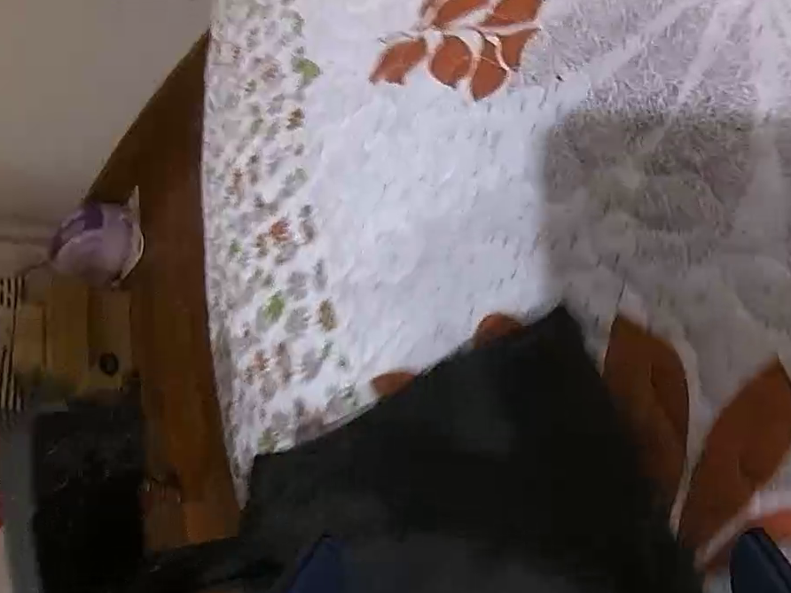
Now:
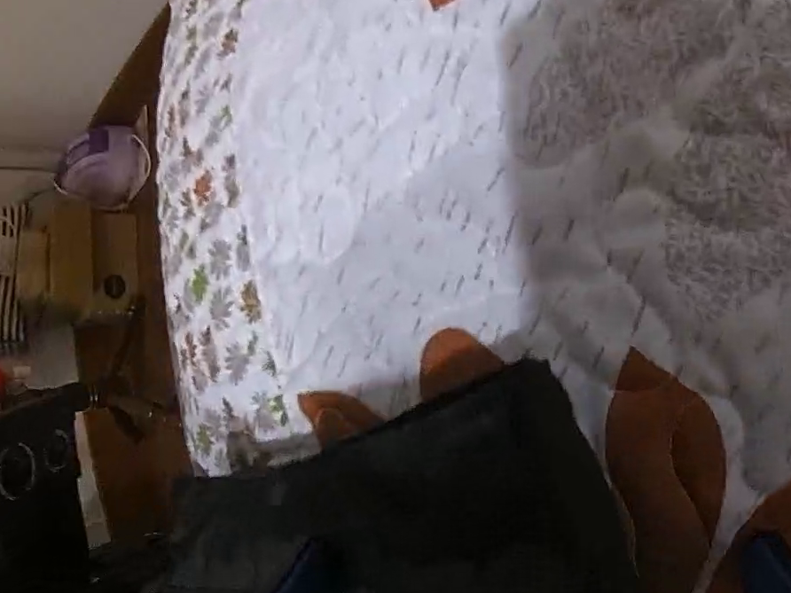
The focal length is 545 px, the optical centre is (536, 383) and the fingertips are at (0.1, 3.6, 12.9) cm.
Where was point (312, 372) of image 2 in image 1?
[384, 360]
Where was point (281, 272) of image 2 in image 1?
[358, 289]
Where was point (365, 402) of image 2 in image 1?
[429, 375]
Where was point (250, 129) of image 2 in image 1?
[328, 185]
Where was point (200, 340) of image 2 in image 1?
[273, 353]
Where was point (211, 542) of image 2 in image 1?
[290, 499]
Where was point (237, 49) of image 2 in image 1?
[304, 124]
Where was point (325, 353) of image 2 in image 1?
[395, 344]
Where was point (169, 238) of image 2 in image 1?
[240, 276]
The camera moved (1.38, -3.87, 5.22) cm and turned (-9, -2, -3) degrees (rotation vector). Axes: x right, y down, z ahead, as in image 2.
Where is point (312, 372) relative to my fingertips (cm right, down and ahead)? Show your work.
In image 1: (384, 360)
Lens distortion: small
Without the rotation = (384, 360) rotated by (9, 2, 3) degrees = (405, 266)
Shift in y = 266 - 372 = -106 px
Pixels from centre = 266 - 383 = -117 px
Depth = (focal length * move down - pixels from centre * move ahead) / shift = (545 * (-3.87) - (-117) * 5.22) / (-106) = (-2109.15 - (-610.74)) / (-106) = -1498.41 / (-106) = 14.1 cm
Right of the camera: about -6.2 cm
Down from the camera: about -0.3 cm
Offset = (right, down, depth) - fingertips = (-6.2, -0.3, 14.1) - (0.1, 3.6, 12.9) = (-6.3, -3.9, 1.2) cm
If I closed now, would that point be between the fingertips? no
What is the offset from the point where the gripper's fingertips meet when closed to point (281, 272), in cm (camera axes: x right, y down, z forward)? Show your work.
In image 1: (358, 289)
Lens distortion: too large to triangulate
Depth by eye: about 14.3 cm
Right of the camera: about -7.4 cm
Down from the camera: about -3.2 cm
Offset = (right, down, depth) - fingertips = (-7.4, -3.2, 14.3) - (0.1, 3.6, 12.9) = (-7.5, -6.8, 1.4) cm
If I closed now, would that point be between the fingertips? no
